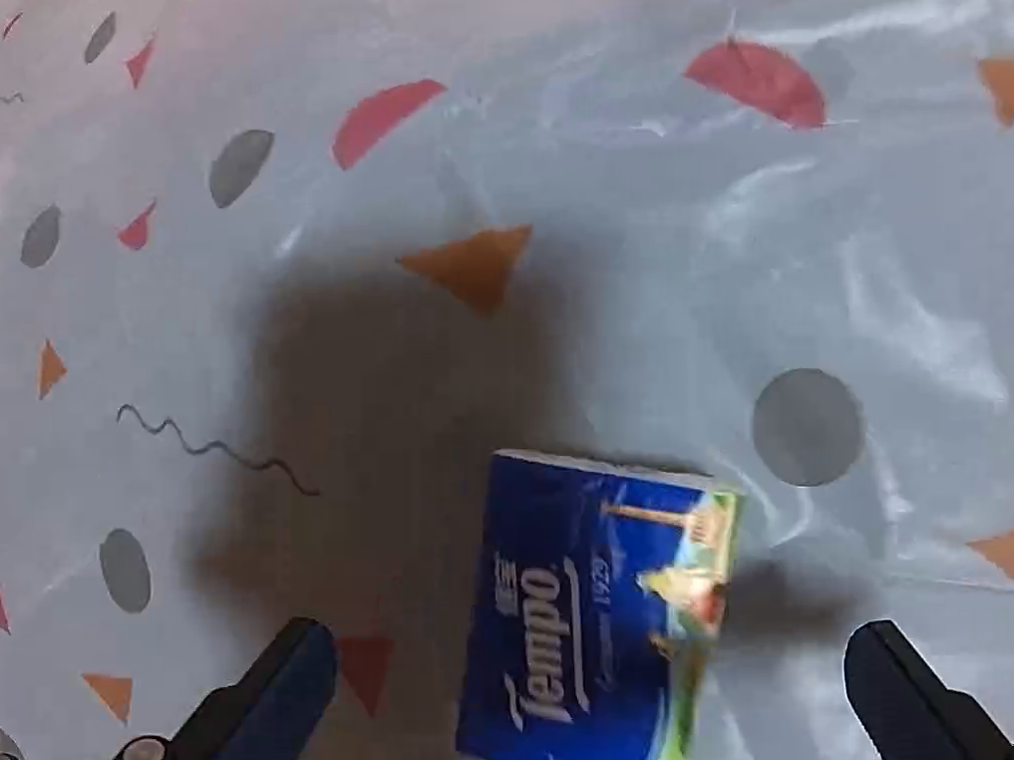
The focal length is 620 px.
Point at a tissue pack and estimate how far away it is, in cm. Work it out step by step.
Position in the image: (600, 624)
Opposite edges: (472, 608), (710, 642)
Size in the image = √((710 − 472)² + (642 − 608)²) = 240 px
Actual size ≈ 5.1 cm
Depth = focal length × actual size ÷ size in the image = 620 × 5.1 ÷ 240 = 13.2 cm
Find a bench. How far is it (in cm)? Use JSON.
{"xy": [894, 245], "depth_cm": 13.7}
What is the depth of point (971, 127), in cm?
13.1
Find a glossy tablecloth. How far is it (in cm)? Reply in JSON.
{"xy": [795, 245], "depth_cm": 14.0}
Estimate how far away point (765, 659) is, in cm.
14.4
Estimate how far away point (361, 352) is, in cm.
15.7
